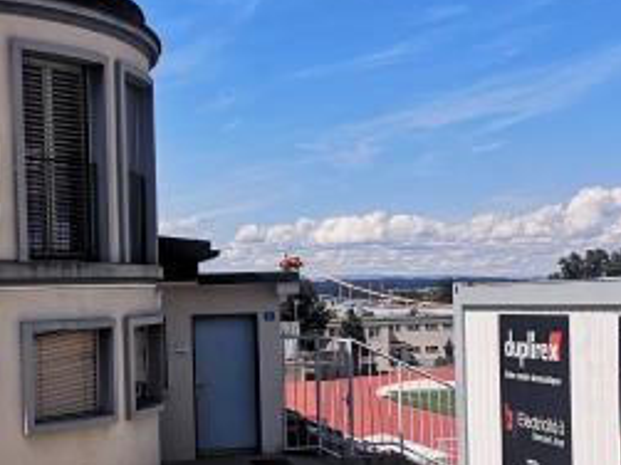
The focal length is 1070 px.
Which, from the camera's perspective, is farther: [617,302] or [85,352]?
[85,352]

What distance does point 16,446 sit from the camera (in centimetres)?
1096

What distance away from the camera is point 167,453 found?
52.8 feet

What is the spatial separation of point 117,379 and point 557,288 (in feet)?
17.7

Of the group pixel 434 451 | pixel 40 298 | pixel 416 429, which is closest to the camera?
pixel 40 298

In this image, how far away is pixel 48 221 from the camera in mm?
11908

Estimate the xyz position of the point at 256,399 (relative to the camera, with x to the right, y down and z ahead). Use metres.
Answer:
(-0.86, 2.64, 16.73)

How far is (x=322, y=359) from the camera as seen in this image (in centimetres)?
1718

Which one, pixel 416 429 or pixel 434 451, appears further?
pixel 416 429

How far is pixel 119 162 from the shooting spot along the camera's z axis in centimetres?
1260

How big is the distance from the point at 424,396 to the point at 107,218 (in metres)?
8.72

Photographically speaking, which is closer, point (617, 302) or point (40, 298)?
point (617, 302)

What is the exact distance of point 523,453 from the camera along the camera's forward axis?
9.92 meters

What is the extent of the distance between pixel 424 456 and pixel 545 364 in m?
6.48

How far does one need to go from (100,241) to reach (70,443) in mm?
2414

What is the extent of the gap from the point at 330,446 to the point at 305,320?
17.2 m

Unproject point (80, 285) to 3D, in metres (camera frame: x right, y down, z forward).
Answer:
(-2.60, 0.60, 11.88)

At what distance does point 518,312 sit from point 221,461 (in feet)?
24.6

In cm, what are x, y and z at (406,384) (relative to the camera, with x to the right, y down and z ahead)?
(158, 252, 1776)

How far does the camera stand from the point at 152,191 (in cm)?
1374

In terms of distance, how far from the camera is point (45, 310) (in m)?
11.4

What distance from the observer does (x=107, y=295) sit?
487 inches

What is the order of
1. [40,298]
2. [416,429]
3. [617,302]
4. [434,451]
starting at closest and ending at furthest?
[617,302] < [40,298] < [434,451] < [416,429]
